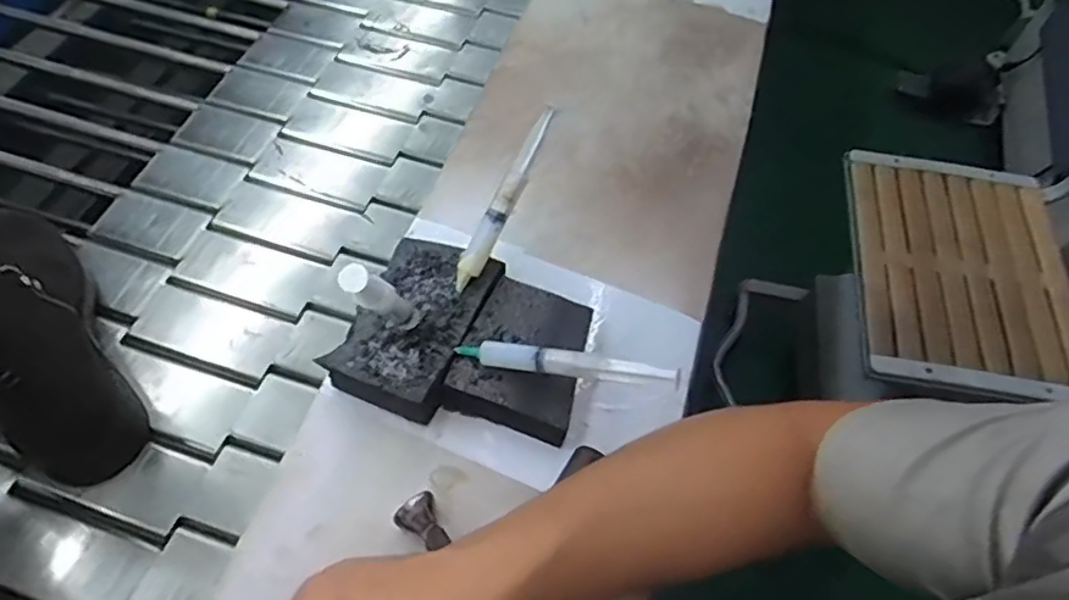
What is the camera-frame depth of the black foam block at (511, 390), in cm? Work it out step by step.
Opposite edges: (547, 291), (501, 425)
True size across the line of sight: about 10.2 cm
Size in the image = sqrt((547 - 501)^2 + (425 - 291)^2) = 142 px
Focal length: about 680 px
Depth = focal length * true size / size in the image = 680 * 10.2 / 142 = 48.8 cm
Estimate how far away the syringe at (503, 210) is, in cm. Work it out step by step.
Opposite edges: (552, 107), (456, 292)
True size across the line of sight: about 15.0 cm
Size in the image = sqrt((552 - 456)^2 + (292 - 107)^2) = 208 px
Depth = focal length * true size / size in the image = 680 * 15.0 / 208 = 49.0 cm
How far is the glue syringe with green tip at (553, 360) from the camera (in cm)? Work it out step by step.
Opposite edges: (454, 350), (680, 377)
True size across the line of sight: about 14.7 cm
Size in the image = sqrt((680 - 454)^2 + (377 - 350)^2) = 228 px
Depth = focal length * true size / size in the image = 680 * 14.7 / 228 = 43.8 cm
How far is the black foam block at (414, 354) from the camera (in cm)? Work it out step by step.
Opposite edges: (444, 244), (367, 402)
True size across the line of sight: about 12.8 cm
Size in the image = sqrt((444 - 367)^2 + (402 - 244)^2) = 176 px
Depth = focal length * true size / size in the image = 680 * 12.8 / 176 = 49.5 cm
